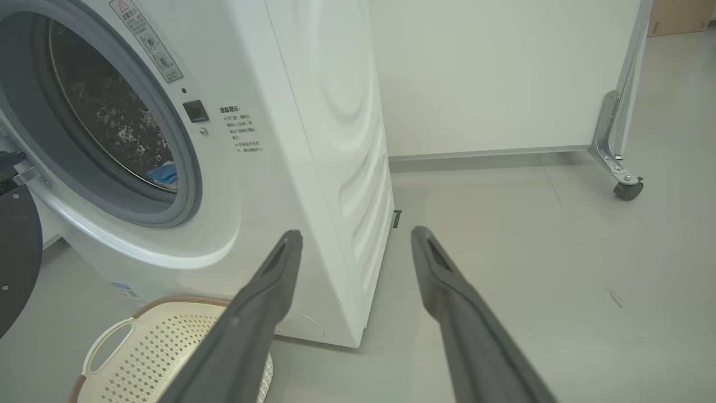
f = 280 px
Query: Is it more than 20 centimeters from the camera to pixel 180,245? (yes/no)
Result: Yes
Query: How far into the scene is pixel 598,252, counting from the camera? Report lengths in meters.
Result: 0.604 meters
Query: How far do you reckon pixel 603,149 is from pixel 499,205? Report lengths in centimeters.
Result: 36.2 centimeters
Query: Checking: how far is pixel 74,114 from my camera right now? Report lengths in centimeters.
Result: 45.3 centimeters
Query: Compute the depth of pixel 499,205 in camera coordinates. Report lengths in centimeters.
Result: 79.6 centimeters
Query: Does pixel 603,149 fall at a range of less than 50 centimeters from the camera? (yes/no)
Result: No
